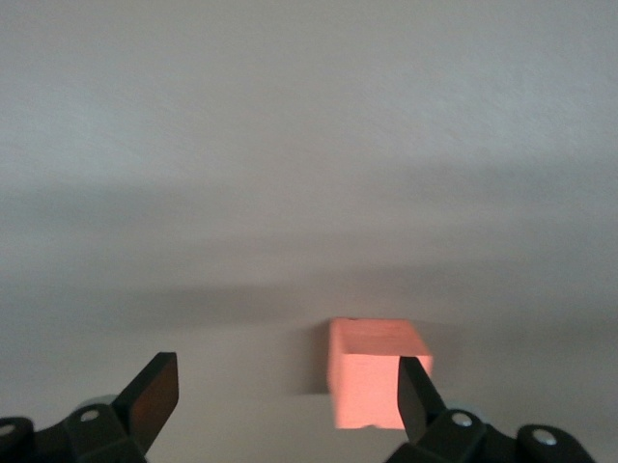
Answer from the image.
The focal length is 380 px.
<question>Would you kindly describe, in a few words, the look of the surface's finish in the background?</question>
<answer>Smooth grey with soft, blurry shading</answer>
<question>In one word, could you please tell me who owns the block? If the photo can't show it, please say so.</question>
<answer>Unknown</answer>
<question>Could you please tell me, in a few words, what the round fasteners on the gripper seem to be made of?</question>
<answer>Shiny metal, it seems</answer>
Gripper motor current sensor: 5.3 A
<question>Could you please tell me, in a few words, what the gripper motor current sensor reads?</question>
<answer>It reads 5.3 A</answer>
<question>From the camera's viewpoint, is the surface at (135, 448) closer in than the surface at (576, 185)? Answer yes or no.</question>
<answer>yes</answer>
